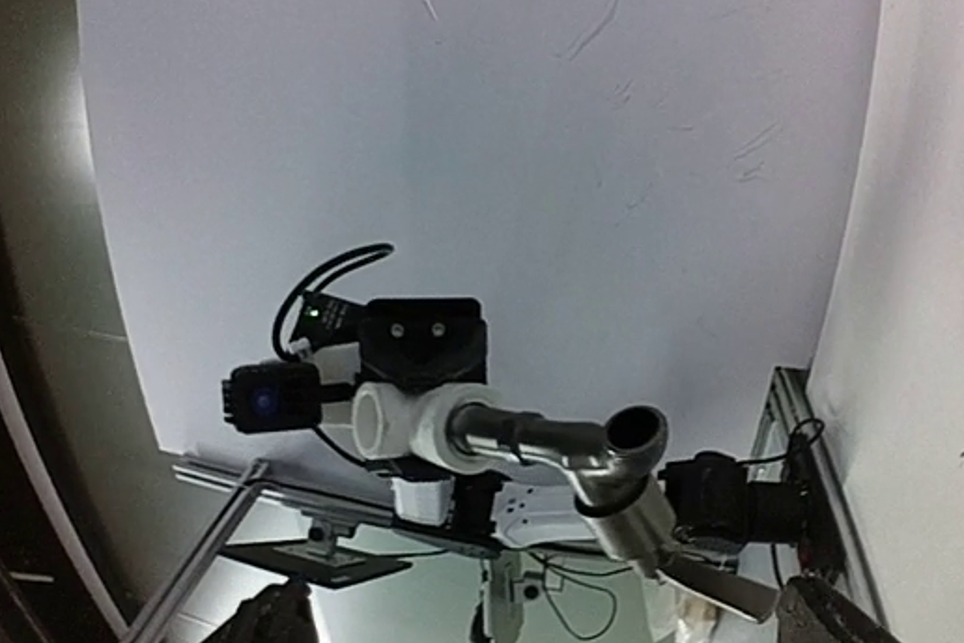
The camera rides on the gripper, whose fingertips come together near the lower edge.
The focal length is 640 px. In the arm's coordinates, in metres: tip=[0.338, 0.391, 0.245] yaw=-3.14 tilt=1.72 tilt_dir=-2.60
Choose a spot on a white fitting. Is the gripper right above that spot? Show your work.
White fitting: at (395, 423)
Where the gripper would land: right of the image
Error right in the image ≈ 0.081 m (measured in the arm's xy plane; from this camera angle, the point appears left of the landing spot)
Error up in the image ≈ 0.152 m
Image right, in the arm's axes = (cos(yaw), sin(yaw)) = (cos(-3.14), sin(-3.14)) = (-1.000, -0.002)
Image up, in the arm's axes = (-sin(yaw), cos(yaw)) = (0.002, -1.000)
Move = error right × image right + error up × image up = 0.081 × (-1.000, -0.002) + 0.152 × (0.002, -1.000) = (-0.081, -0.152) m
Goal = tip + move = (0.338, 0.391) + (-0.081, -0.152) = (0.257, 0.239) m
Distance to move = √((-0.081)² + (-0.152)²) = 0.172 m
Lined up (within 0.02 m)? 0.172 ≥ 0.02, so no
